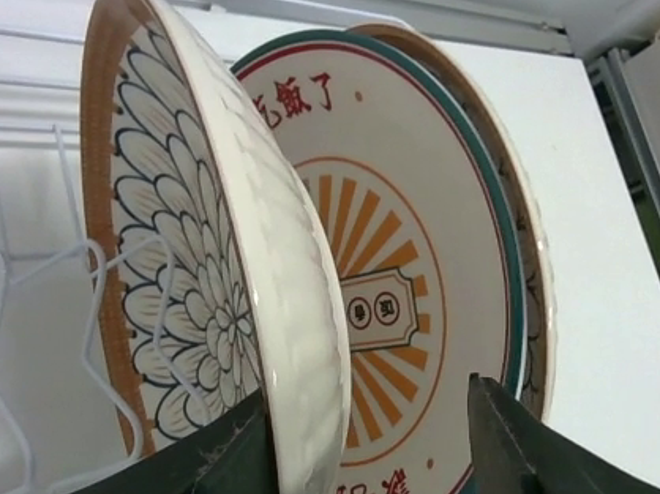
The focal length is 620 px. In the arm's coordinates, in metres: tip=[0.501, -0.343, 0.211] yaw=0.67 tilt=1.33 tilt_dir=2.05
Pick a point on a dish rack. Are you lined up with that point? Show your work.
Dish rack: pixel (2, 272)
Spot straight below the gripper: (152, 480)
Offset right in the image ≈ -0.079 m
Offset up in the image ≈ 0.084 m
Image right, in the arm's axes = (cos(yaw), sin(yaw)) = (cos(0.67), sin(0.67)) = (0.784, 0.621)
Image up, in the arm's axes = (-sin(yaw), cos(yaw)) = (-0.621, 0.784)
Move = offset right × image right + offset up × image up = -0.079 × (0.784, 0.621) + 0.084 × (-0.621, 0.784) = (-0.114, 0.017) m
New position = tip + move = (0.501, -0.343) + (-0.114, 0.017) = (0.387, -0.326) m
Length of the move = √((-0.114)² + 0.017²) = 0.115 m
Lined up (within 0.02 m)? 0.115 ≥ 0.02, so no
